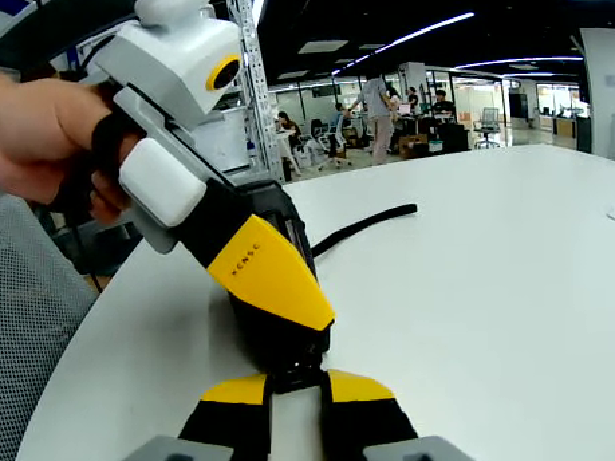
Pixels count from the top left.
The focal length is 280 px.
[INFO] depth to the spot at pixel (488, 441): 7.0 cm
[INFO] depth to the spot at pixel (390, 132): 431.6 cm
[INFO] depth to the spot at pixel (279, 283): 10.8 cm
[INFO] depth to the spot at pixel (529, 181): 34.5 cm
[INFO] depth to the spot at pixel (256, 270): 10.6 cm
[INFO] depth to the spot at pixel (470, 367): 10.8 cm
